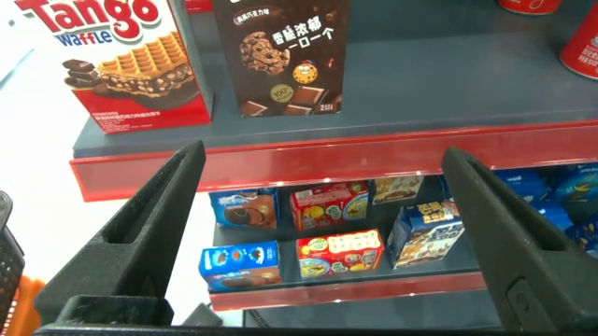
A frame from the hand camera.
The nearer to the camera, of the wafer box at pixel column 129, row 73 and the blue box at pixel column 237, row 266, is the wafer box.
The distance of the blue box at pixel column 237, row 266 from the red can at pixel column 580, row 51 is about 18.2 inches.
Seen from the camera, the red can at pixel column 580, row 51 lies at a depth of 9.9 inches.
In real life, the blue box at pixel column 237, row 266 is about 4.9 inches long.
